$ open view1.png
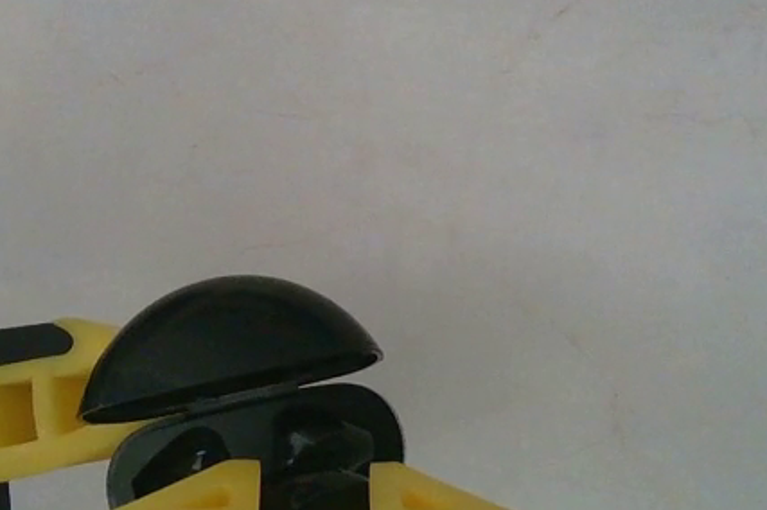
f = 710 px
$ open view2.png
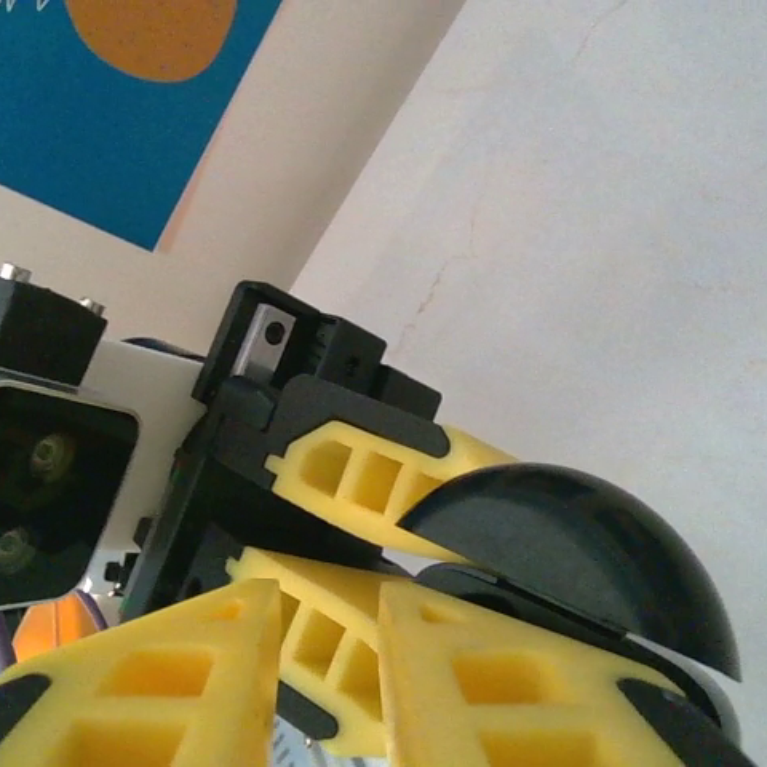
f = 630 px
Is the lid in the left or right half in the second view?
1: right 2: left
1
